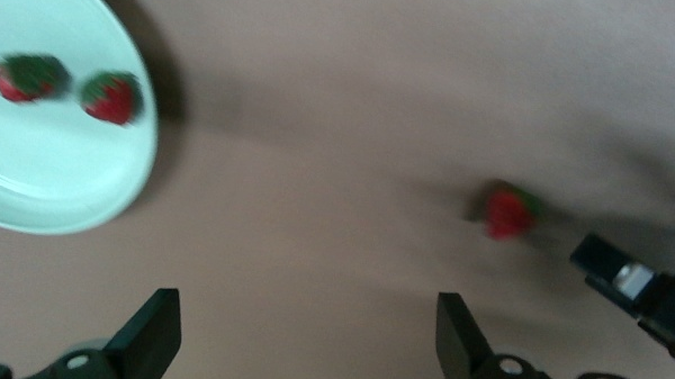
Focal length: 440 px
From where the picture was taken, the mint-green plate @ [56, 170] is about 31.0 centimetres away.
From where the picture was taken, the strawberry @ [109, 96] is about 26.1 centimetres away.
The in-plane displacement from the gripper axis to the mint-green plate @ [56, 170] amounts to 19.0 centimetres to the left and 3.6 centimetres up.
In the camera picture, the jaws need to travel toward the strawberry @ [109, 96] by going up.
